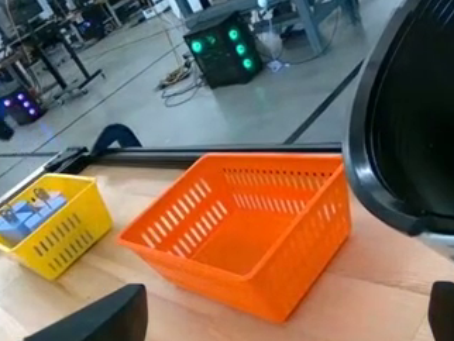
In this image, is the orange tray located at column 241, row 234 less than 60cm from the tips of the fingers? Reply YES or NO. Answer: YES
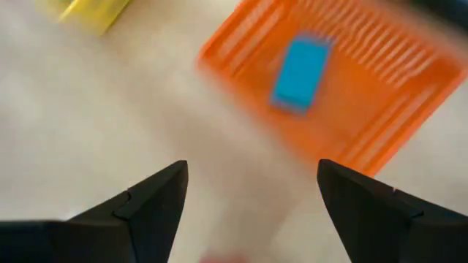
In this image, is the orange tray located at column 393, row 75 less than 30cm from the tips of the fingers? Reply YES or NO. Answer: YES
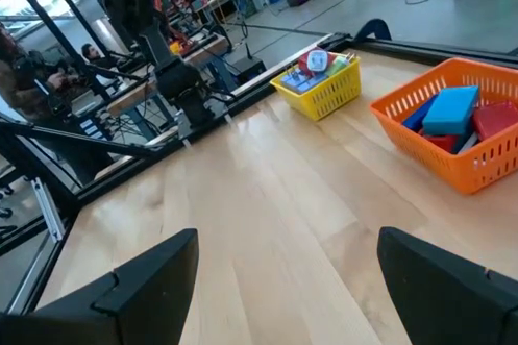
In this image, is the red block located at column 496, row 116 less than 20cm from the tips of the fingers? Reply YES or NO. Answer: NO
